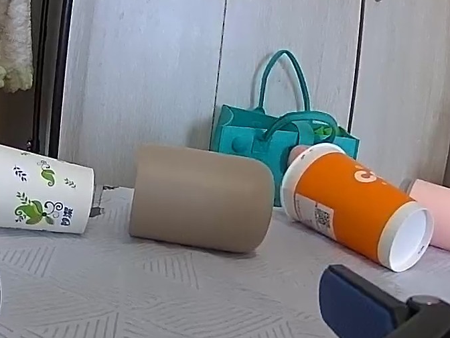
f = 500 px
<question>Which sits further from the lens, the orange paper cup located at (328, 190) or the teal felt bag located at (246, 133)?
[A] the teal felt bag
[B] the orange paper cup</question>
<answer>A</answer>
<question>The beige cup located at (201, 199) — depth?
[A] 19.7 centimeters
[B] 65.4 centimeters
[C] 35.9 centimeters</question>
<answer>C</answer>
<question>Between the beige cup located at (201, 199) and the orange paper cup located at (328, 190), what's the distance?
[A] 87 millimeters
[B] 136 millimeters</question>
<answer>B</answer>
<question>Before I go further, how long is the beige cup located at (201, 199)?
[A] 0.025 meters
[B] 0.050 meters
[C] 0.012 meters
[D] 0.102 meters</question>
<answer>D</answer>
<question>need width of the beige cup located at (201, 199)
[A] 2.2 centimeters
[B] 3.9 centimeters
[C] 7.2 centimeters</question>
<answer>C</answer>
